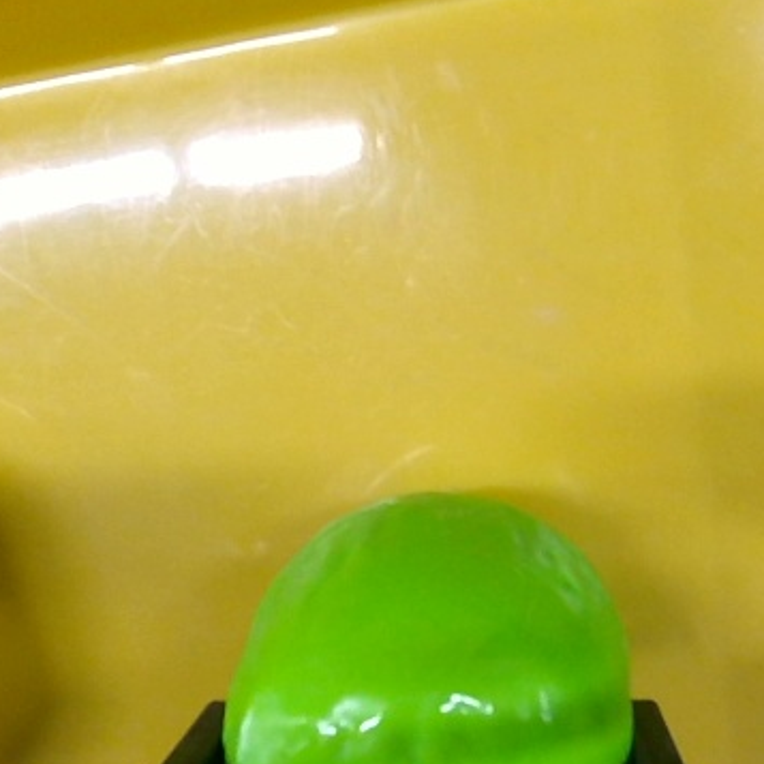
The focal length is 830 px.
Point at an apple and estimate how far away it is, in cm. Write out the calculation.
Pixel: (426, 720)
Edges: (223, 729), (632, 729)
Apparent span = 632 - 223 = 409 px
True span: about 6.4 cm
Distance = focal length * true span / apparent span = 830 * 6.4 / 409 = 13.0 cm
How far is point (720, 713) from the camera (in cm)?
18.6
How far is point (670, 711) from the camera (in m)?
0.19
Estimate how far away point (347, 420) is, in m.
0.18
